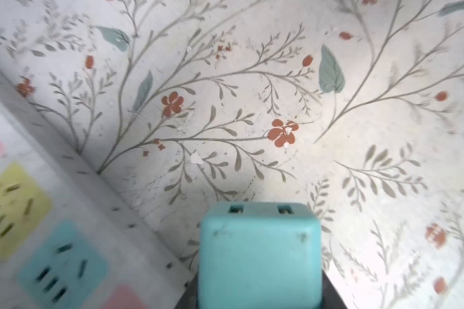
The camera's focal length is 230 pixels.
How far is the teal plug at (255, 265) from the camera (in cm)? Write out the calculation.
True span ≈ 3.9 cm
Opposite edges: (200, 265), (321, 266)
Span in pixels = √((321 - 200)² + (266 - 265)²) = 121 px
Depth = focal length × true span / span in pixels = 230 × 3.9 / 121 = 7.4 cm
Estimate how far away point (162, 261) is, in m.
0.118
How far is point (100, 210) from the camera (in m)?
0.115
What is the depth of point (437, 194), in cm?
13.6
